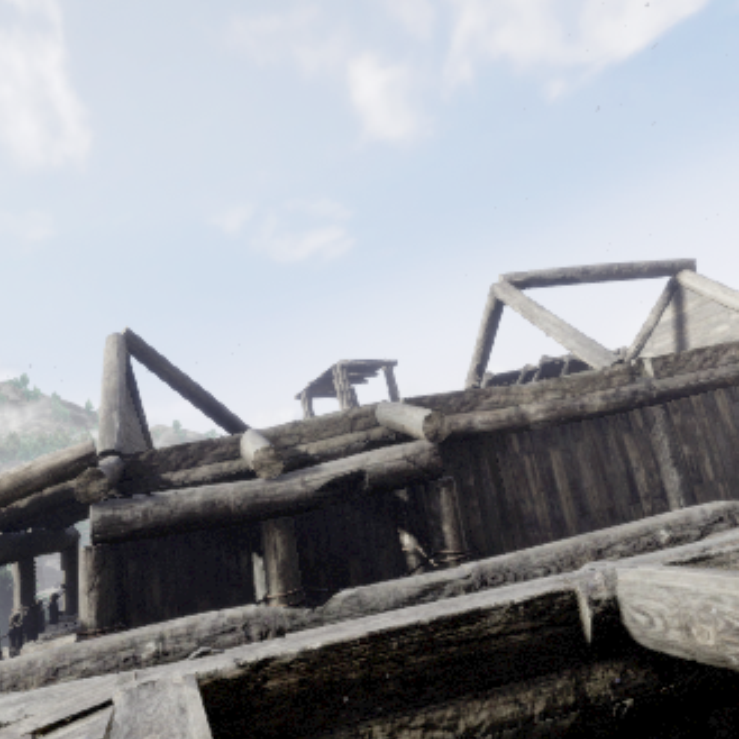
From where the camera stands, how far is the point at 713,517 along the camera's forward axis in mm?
6469

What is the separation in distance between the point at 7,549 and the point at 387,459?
7024 millimetres

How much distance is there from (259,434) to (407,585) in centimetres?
550

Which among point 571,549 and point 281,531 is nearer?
point 571,549

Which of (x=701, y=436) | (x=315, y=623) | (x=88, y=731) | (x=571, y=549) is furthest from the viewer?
(x=701, y=436)

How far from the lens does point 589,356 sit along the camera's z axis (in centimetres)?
1410

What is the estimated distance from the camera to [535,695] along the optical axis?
354 centimetres

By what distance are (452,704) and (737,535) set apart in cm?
199

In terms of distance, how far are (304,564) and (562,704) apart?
25.9 feet

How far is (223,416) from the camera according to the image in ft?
56.6

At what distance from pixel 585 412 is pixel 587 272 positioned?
22.4 ft

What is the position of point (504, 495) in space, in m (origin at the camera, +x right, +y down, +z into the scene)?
(2.25, 2.18, 12.00)

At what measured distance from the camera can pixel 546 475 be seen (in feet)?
40.2

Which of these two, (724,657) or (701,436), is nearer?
(724,657)

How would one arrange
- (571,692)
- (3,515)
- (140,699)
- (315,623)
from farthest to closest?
(3,515), (315,623), (571,692), (140,699)

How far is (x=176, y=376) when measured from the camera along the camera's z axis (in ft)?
54.5

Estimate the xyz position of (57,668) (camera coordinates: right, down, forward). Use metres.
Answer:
(-2.25, 2.17, 4.94)

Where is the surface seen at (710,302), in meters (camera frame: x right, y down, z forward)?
(8.18, -1.49, 17.76)

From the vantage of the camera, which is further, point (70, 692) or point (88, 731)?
point (70, 692)

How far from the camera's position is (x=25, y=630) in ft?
46.0

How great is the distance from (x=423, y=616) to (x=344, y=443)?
799 centimetres

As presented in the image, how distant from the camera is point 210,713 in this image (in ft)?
10.5

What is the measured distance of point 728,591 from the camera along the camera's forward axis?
120 inches
